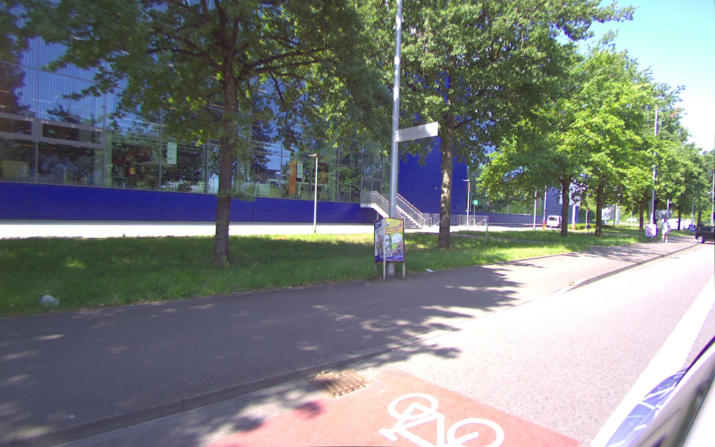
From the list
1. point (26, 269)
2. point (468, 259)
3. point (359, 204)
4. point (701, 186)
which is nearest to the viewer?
point (26, 269)

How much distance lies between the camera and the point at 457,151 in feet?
57.3

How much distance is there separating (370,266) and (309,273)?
1.48 metres

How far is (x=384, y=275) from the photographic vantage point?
8099 mm

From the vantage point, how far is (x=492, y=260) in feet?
36.3

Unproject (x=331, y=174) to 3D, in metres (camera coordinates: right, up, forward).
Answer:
(-2.68, 5.44, 46.95)

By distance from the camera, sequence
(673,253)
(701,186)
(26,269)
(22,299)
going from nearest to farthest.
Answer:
(22,299), (26,269), (673,253), (701,186)

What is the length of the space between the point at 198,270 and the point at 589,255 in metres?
13.5

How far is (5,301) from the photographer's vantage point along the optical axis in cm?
474

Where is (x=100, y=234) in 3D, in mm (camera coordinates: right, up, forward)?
(-9312, -561, 13641)

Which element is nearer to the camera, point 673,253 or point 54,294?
point 54,294

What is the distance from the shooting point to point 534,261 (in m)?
11.3

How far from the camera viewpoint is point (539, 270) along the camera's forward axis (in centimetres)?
972

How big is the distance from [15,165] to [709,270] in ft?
90.0

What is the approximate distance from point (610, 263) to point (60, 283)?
1408cm

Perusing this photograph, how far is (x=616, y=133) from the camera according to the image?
22830mm

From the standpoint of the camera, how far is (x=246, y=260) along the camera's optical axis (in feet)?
32.4

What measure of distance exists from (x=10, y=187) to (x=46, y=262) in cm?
1238

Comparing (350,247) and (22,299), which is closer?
(22,299)

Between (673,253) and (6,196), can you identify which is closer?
(6,196)

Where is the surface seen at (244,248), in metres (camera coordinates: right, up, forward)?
(-3.62, -0.95, 12.40)

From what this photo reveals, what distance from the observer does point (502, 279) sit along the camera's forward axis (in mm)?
8464

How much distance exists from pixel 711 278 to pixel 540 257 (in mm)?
4175
